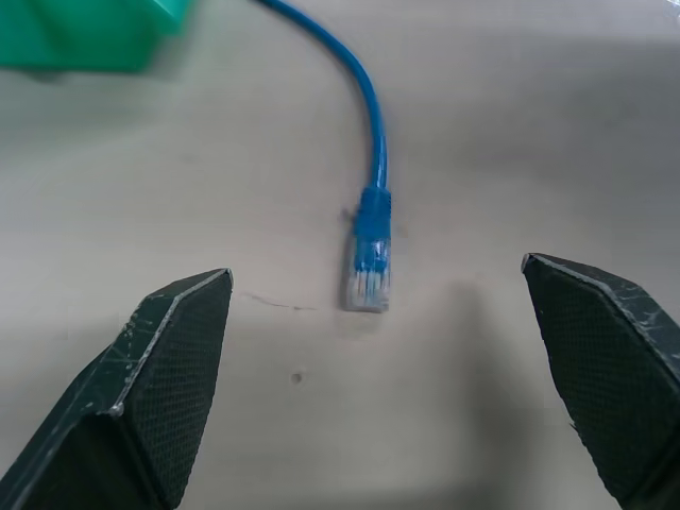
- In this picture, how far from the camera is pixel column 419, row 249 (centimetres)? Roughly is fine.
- Estimated at 12 cm.
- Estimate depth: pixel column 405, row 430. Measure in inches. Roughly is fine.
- Close to 4 in.
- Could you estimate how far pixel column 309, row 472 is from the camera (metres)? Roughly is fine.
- It's about 0.09 m away.
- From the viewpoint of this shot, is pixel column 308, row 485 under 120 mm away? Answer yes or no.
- yes
